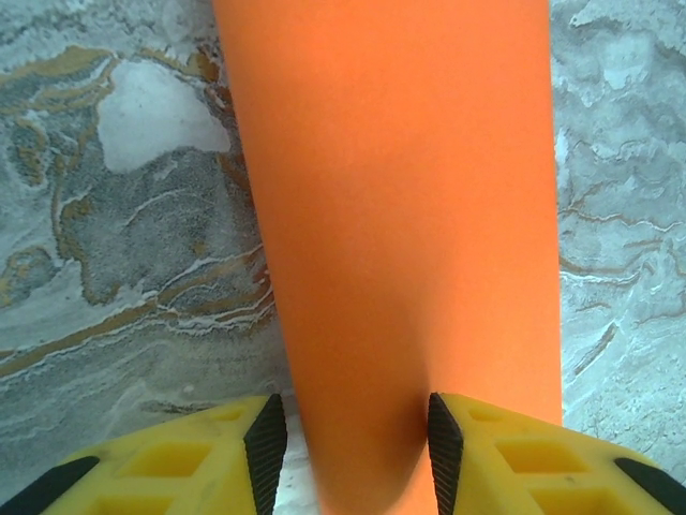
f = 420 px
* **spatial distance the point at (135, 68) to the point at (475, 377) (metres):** 0.10
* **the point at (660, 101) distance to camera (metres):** 0.14
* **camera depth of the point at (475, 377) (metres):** 0.11
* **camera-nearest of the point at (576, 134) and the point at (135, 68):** point at (135, 68)
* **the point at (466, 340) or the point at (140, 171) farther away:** point at (466, 340)
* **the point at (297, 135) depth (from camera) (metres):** 0.07
